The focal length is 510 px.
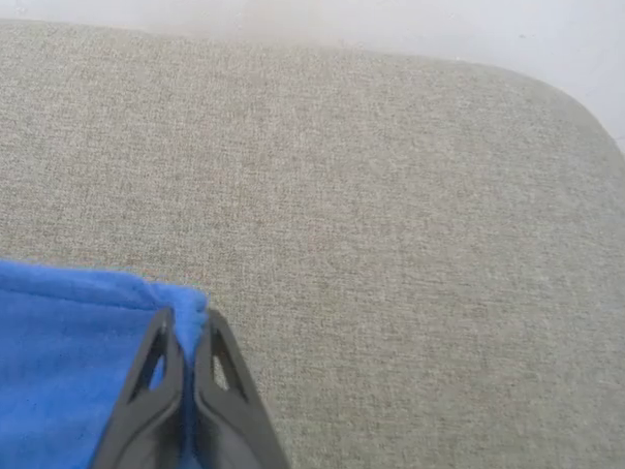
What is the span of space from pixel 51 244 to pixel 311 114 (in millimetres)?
151

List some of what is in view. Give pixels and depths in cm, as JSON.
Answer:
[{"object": "grey cushion", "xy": [358, 197], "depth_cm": 24.8}]

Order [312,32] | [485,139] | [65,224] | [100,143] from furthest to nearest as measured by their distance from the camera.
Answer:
1. [312,32]
2. [485,139]
3. [100,143]
4. [65,224]

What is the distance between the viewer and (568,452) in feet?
0.68

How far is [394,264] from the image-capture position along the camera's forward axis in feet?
0.76

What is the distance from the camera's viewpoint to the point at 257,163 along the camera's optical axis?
24.4cm

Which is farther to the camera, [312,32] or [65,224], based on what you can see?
[312,32]

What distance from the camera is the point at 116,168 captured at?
219 mm

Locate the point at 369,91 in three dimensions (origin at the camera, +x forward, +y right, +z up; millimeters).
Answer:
(301, 30, 79)

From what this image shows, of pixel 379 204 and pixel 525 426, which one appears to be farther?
pixel 379 204

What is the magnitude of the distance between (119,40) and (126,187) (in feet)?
0.36

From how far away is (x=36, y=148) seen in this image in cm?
21.5

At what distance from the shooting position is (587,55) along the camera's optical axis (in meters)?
0.47

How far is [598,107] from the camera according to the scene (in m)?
0.52

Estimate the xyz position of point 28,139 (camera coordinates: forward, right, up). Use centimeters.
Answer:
(21.6, -13.1, 4.5)

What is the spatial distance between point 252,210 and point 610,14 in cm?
36.0

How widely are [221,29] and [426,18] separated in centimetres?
15.9

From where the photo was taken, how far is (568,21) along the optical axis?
0.44m
